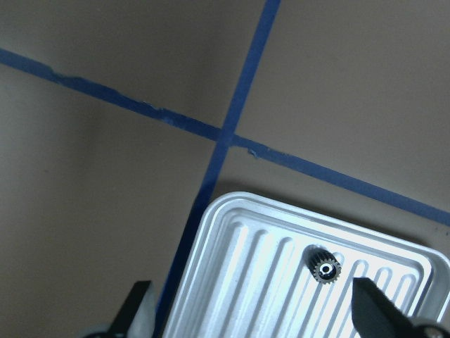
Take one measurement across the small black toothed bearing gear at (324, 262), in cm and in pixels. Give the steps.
Actual size ≈ 2.0 cm
Edge pixels: (311, 273), (333, 256)
Apparent size = sqrt((333 - 311)^2 + (273 - 256)^2) = 28 px
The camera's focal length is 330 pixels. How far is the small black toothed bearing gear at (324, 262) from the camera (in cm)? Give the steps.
Depth = focal length * actual size / apparent size = 330 * 2.0 / 28 = 23.6 cm
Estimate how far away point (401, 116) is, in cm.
24.0
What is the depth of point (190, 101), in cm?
23.6
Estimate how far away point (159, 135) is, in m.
0.239
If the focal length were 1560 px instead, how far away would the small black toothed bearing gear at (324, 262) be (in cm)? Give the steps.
Depth = focal length * actual size / apparent size = 1560 * 2.0 / 28 = 111.4 cm
